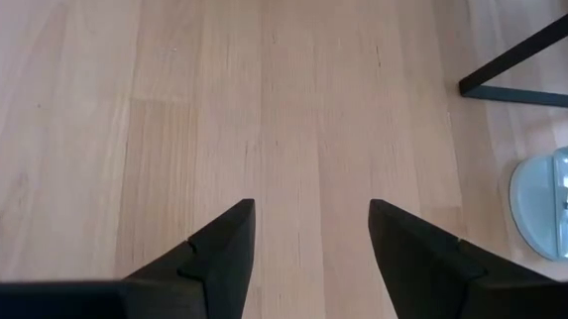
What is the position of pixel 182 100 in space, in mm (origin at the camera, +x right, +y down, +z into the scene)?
(-75, -44, 239)

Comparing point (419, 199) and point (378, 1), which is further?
point (378, 1)

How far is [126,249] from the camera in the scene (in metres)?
0.205

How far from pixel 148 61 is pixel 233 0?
91 millimetres

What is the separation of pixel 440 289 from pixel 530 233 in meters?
0.304

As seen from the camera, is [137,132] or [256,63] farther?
[256,63]

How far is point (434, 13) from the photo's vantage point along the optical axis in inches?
13.34

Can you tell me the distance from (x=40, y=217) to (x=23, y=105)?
7.4 cm

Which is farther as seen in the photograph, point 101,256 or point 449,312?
point 101,256

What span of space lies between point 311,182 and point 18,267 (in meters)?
0.193

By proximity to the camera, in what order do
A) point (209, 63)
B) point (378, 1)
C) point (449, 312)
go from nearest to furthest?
point (449, 312) → point (209, 63) → point (378, 1)

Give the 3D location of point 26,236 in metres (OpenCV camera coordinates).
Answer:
(-0.154, 0.046, 0.192)

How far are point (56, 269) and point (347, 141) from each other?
0.723ft

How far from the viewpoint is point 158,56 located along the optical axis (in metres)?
0.241

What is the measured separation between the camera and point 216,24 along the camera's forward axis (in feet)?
0.857

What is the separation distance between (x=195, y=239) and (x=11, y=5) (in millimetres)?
253

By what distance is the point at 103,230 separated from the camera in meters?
0.204

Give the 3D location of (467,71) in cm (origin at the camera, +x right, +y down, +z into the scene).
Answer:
(19.1, -9.2, 33.2)

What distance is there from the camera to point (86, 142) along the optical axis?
21.3 centimetres

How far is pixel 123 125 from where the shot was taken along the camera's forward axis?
0.729 ft

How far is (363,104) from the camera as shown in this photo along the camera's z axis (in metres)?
0.284

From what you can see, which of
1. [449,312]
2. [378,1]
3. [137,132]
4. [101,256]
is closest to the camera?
[449,312]

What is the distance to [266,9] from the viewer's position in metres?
0.278
